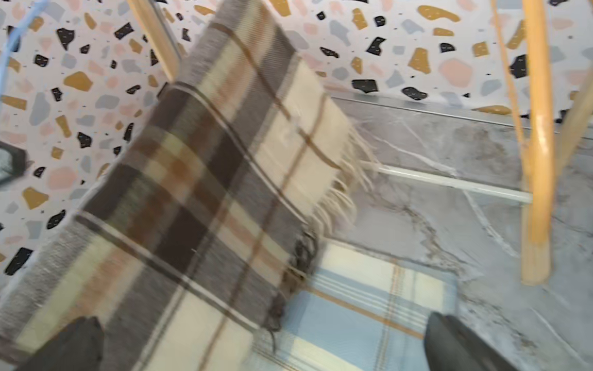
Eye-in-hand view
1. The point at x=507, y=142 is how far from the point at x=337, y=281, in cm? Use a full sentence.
The point at x=337, y=281 and the point at x=507, y=142 are 35.4 cm apart.
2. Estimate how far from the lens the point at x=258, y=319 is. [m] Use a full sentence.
Along the camera's viewing axis, the point at x=258, y=319 is 0.395 m out.
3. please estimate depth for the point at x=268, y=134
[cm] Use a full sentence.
Measured from the camera, the point at x=268, y=134 is 37.0 cm away.
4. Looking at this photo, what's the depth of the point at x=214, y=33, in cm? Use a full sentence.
Seen from the camera, the point at x=214, y=33 lies at a depth of 31.3 cm.
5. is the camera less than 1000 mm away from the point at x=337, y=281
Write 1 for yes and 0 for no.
1
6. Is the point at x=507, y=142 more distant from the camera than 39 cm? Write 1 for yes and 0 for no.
1
